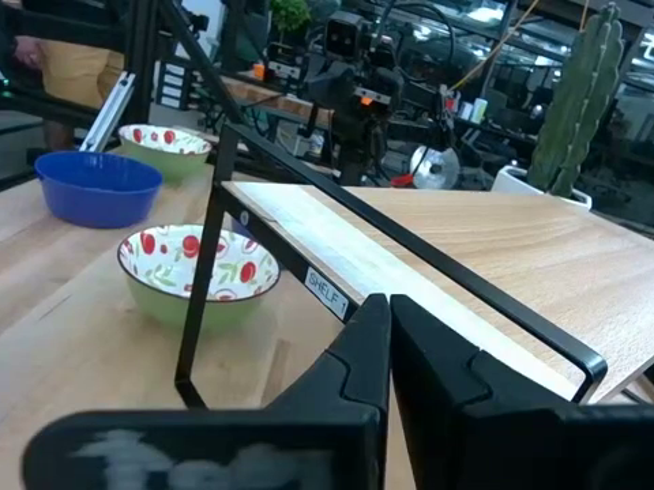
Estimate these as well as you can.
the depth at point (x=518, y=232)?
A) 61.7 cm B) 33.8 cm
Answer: B
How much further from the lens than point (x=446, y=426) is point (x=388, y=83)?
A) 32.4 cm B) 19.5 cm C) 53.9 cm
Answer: C
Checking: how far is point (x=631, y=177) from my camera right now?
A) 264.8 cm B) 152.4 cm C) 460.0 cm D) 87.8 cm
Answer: C
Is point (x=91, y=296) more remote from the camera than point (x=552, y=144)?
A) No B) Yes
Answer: A
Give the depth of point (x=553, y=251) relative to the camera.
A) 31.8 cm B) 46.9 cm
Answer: A
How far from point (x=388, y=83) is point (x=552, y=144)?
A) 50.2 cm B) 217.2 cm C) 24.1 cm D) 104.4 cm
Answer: C
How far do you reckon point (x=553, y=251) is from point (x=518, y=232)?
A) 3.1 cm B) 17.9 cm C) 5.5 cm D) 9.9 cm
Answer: A
